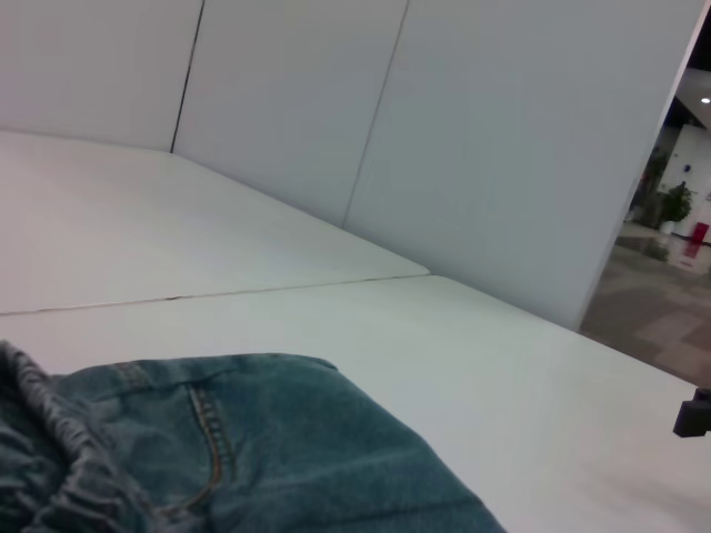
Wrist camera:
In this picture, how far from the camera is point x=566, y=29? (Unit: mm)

852 mm

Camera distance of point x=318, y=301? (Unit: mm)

664 mm

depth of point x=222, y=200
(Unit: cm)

100.2 cm

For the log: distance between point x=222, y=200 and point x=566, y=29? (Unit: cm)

52.0 cm

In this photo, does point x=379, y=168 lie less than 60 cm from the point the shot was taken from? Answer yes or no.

No

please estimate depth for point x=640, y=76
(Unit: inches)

31.5 in

